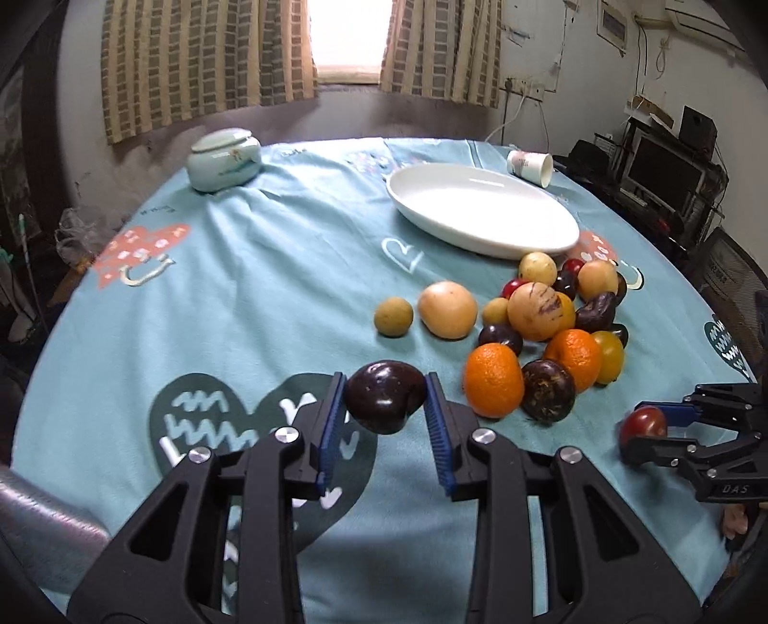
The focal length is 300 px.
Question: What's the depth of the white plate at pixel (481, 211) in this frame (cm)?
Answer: 36.7cm.

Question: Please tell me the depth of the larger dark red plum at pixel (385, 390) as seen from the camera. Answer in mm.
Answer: 104mm.

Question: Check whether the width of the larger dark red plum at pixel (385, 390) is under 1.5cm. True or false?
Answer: False.

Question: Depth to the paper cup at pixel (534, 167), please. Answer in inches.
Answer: 18.5in.

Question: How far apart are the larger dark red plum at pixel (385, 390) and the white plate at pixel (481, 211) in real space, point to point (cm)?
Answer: 33.3cm.

